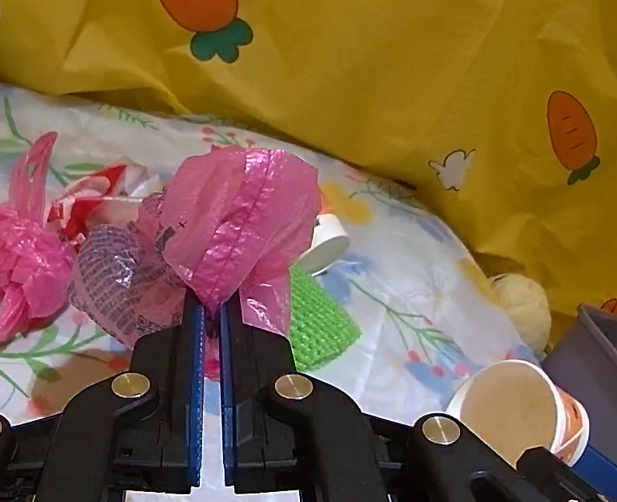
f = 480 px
Prompt: I want to know how far the surface at [231, 279] is from the camera. In inches, please. Tell me briefly.
Response: Somewhere near 4.3 inches.

Prompt: camera distance: the surface at [9, 350] less than the surface at [10, 14]?
Response: Yes

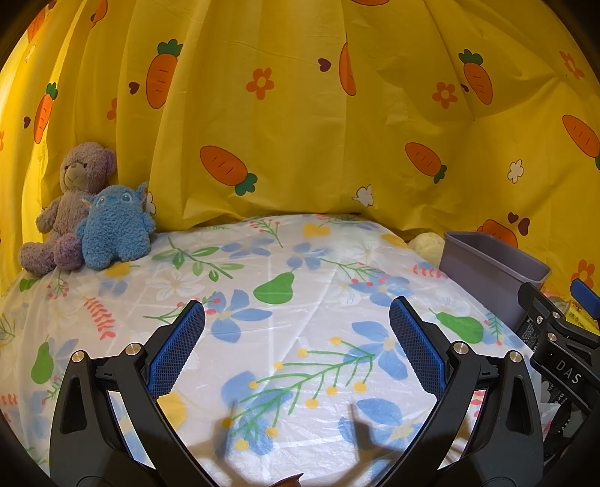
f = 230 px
Prompt: I want to know how far the surface at [150, 197] is from the camera. In inches, please. Tell me briefly.
Response: Somewhere near 17.4 inches.

Prompt: camera distance: the surface at [126, 238] less than the surface at [238, 144]?
Response: Yes

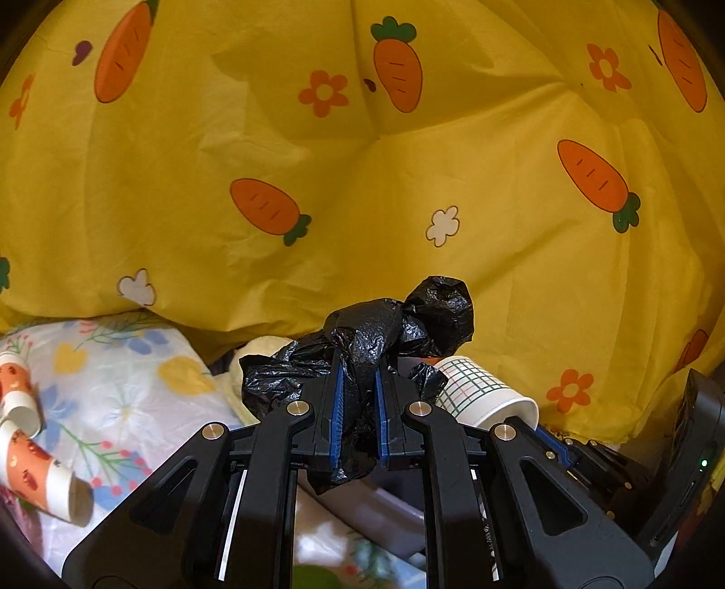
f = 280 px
Prompt: I want to know how far the surface at [368, 236] is from the camera. In inches, please. Tell me briefly.
Response: Somewhere near 20.2 inches.

Prompt: camera distance: the surface at [322, 86] less than the surface at [337, 239]?
Response: Yes

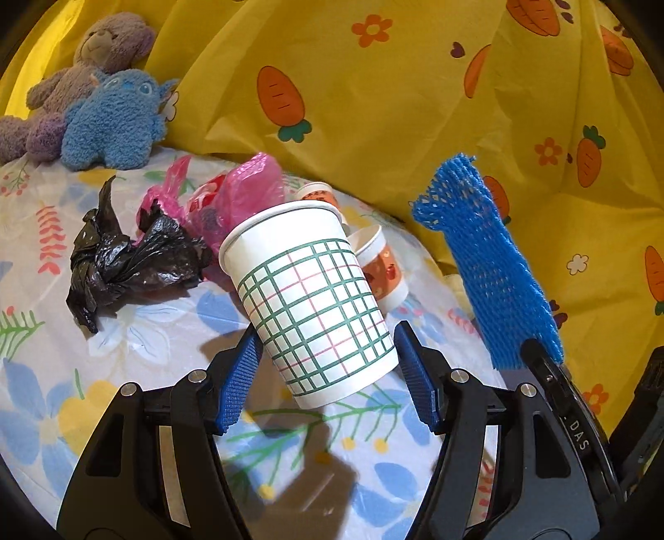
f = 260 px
Prompt: I want to know how far the surface at [207, 188] is from the camera. In inches, please. Tell me briefly.
Response: Somewhere near 9.0 inches.

Prompt: camera distance: the surface at [244, 448] less than the surface at [419, 393]?
Response: No

